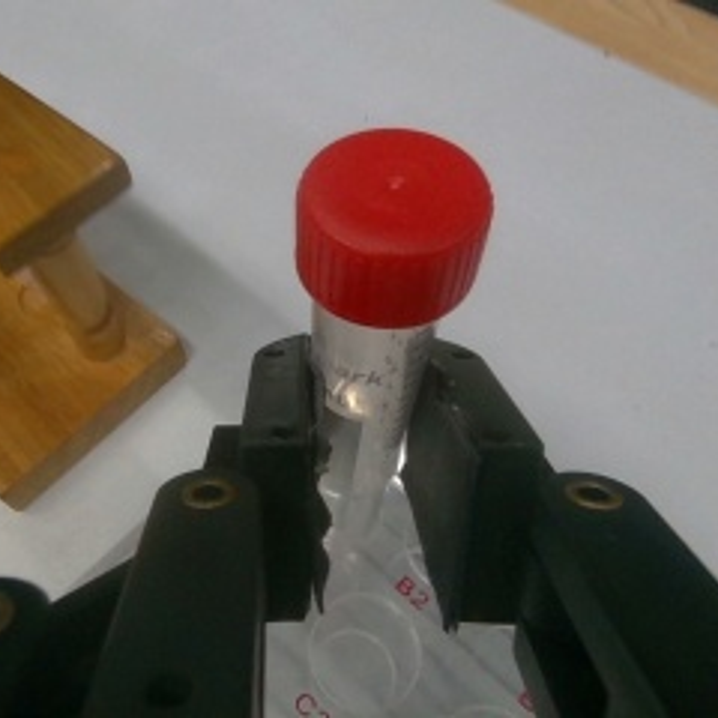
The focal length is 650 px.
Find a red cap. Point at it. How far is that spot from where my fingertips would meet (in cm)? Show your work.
Where the fingertips would meet: pixel (349, 396), depth ~ 11.2 cm
Red cap: pixel (393, 186), depth ~ 5.5 cm
Ahead = object depth - fingertip depth = 5.5 - 11.2 = -5.7 cm
Right of the fingertips ~ -0.1 cm
Down from the fingertips ~ -2.1 cm
Distance = sqrt(ahead**2 + right**2 + down**2) = sqrt((-5.7)**2 + (-0.1)**2 + (-2.1)**2) = 6.1 cm
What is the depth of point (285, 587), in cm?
8.1
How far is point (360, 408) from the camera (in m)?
0.081
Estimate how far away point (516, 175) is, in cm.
25.3
